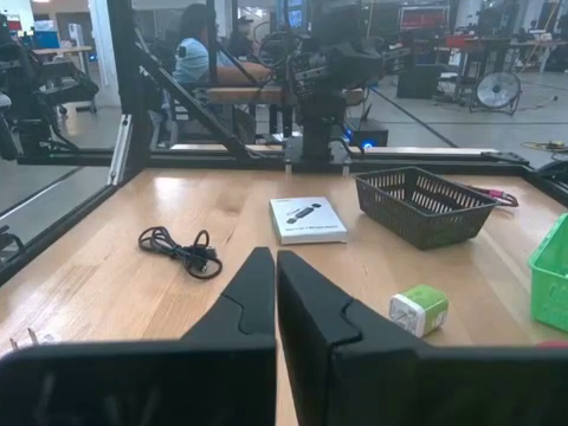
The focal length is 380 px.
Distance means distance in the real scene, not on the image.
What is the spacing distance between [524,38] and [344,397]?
5172mm

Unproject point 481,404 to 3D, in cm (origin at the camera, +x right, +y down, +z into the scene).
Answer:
(1.9, 1.9, 4.0)

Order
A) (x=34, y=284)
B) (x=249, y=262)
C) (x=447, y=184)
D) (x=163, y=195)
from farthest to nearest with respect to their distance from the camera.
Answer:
(x=163, y=195) → (x=447, y=184) → (x=34, y=284) → (x=249, y=262)

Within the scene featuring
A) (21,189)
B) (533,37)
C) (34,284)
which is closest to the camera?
(34,284)

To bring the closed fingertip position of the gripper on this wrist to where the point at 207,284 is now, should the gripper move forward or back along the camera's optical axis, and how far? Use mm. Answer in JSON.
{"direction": "forward", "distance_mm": 293}

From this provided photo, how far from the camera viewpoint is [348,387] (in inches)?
2.35

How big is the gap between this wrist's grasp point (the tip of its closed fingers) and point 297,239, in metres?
0.374

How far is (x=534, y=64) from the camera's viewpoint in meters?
4.441

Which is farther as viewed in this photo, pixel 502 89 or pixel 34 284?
pixel 502 89

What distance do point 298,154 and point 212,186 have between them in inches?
7.31

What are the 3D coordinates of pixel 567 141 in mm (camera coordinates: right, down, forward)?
(2548, -650, 3742)

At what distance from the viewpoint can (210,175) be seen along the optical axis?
2.359ft

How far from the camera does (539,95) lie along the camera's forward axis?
16.047ft

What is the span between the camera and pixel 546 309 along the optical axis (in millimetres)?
357

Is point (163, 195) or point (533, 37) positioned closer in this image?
point (163, 195)

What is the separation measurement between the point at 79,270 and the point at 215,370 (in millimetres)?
444

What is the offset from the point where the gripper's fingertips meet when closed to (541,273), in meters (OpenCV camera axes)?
(0.215, 0.033, 0.235)

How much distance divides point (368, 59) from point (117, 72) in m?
0.452

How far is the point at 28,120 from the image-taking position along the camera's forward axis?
2.340 feet

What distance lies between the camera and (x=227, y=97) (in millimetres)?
1870

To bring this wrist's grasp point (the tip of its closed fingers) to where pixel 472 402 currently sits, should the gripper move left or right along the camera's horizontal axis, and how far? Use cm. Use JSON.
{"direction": "right", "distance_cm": 2.0}

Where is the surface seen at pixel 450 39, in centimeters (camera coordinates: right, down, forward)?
(172.6, -182.0, 420.7)

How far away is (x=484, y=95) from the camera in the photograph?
4.467 m

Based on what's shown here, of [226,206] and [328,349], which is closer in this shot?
[328,349]

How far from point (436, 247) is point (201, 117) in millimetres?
467

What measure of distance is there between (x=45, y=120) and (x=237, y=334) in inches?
32.60

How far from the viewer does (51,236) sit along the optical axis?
472 mm
